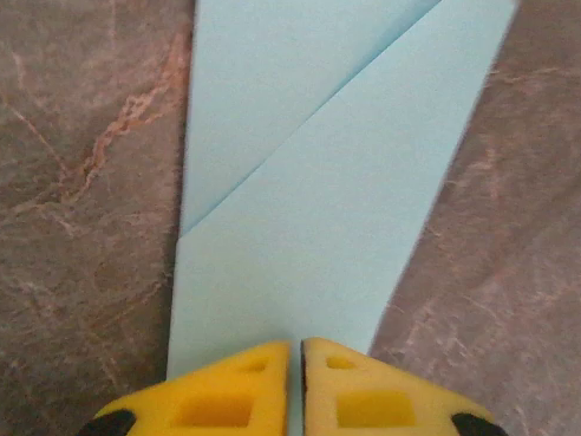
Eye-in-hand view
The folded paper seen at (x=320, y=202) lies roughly 3 cm from the fingertips.
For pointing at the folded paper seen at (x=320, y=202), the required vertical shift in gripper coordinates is up.
